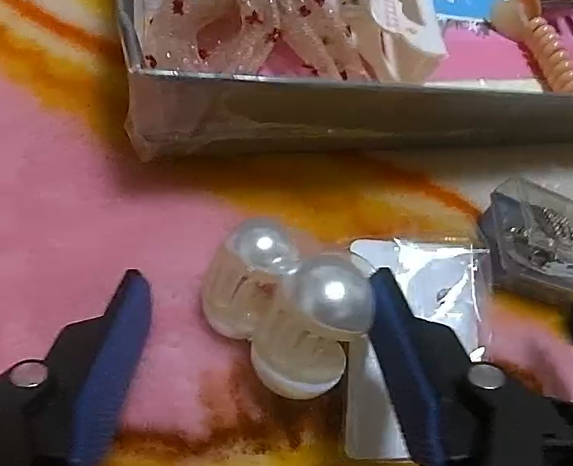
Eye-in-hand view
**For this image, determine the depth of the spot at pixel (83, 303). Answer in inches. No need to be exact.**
5

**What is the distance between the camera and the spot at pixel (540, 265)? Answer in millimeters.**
141

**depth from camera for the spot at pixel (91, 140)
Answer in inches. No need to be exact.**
6

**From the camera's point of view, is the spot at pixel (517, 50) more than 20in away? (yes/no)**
No.

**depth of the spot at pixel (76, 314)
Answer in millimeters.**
121

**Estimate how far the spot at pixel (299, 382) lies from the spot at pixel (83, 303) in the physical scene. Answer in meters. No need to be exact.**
0.06

